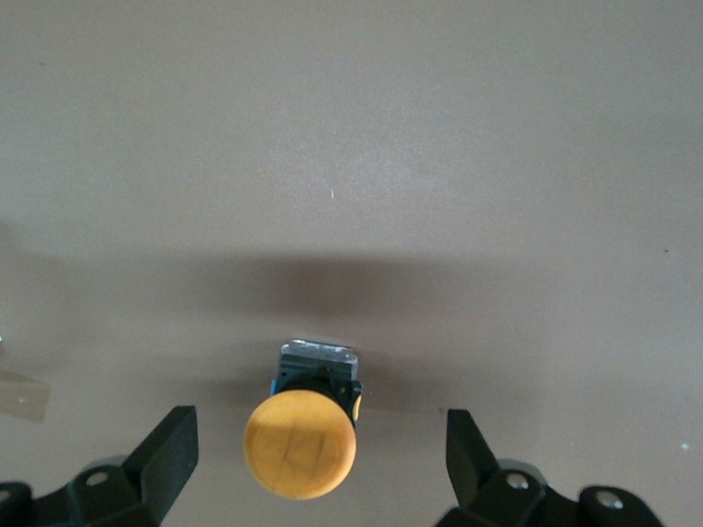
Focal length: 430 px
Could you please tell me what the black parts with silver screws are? The gripper's fingers
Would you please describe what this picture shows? A robot gripper's two black fingers are open on either side of a small object with a round yellow disc and a dark, partly clear body, over a plain grayish surface.
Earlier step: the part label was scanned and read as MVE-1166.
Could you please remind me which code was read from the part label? MVE-1166
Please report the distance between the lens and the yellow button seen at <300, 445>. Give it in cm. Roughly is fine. 14 cm
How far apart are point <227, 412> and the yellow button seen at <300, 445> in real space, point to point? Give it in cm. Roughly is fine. 10 cm
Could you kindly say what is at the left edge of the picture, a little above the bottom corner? It is a small, flat tan piece with straight edges, though I can't tell exactly what it is.
